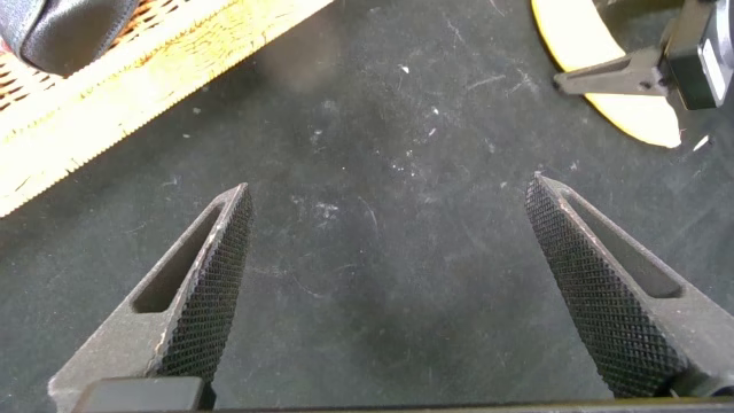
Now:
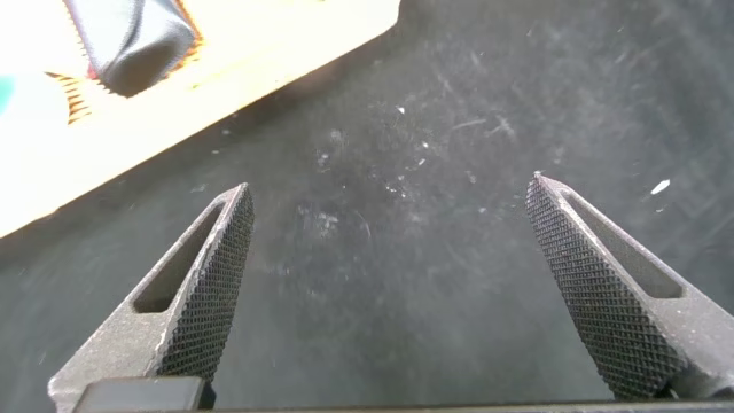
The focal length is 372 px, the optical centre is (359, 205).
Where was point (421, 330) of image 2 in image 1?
[439, 326]
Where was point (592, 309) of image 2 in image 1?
on the gripper
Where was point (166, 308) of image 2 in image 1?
on the gripper
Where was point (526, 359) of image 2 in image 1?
[554, 347]
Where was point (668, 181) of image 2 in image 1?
[708, 136]
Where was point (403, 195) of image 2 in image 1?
[411, 173]
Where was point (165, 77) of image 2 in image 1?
[113, 45]
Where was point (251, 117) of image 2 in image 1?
[226, 89]
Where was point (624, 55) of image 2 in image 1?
out of view
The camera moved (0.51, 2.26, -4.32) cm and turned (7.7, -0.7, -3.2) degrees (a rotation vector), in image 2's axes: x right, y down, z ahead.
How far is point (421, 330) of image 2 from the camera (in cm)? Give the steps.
Same point in image 1: (439, 326)
Lens distortion: small
With the camera's turn undone = (439, 326) rotated by (-7.7, 0.7, 3.2) degrees = (440, 389)
Parallax in y = 389 - 330 = 59 px
Pixels from centre = 389 - 205 = 184 px
Depth = (focal length × move down - pixels from centre × move ahead) / parallax = (372 × 2.26 - 184 × (-4.32)) / 59 = (840.72 - (-794.88)) / 59 = 1635.6 / 59 = 27.7 cm
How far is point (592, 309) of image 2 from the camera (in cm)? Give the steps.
Same point in image 1: it moves with the camera, so can't triangulate
Depth by eye ≈ 9.2 cm
